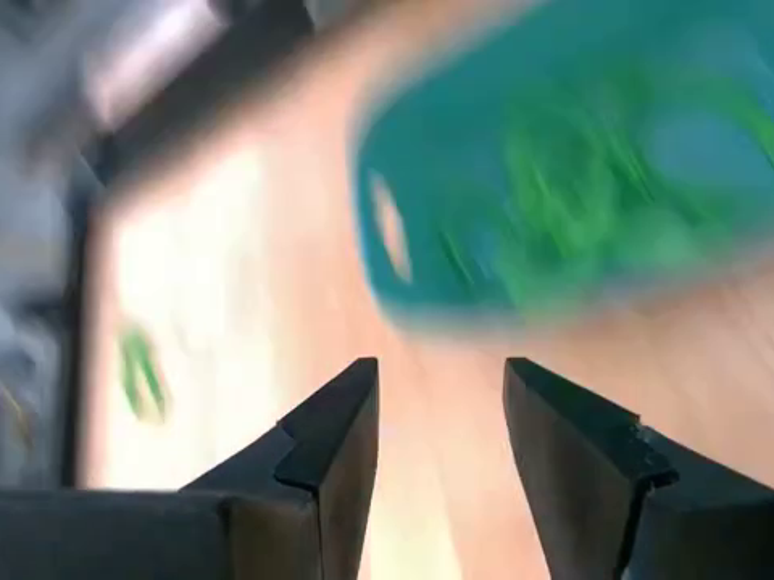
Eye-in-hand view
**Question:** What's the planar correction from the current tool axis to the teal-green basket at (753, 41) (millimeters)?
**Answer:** Right by 111 mm and up by 77 mm.

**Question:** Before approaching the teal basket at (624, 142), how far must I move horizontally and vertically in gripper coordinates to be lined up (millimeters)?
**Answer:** Right by 72 mm and up by 43 mm.

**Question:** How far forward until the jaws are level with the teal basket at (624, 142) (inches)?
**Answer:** Approx. 4.1 in.

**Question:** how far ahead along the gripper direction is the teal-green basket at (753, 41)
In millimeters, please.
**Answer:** Approx. 100 mm.

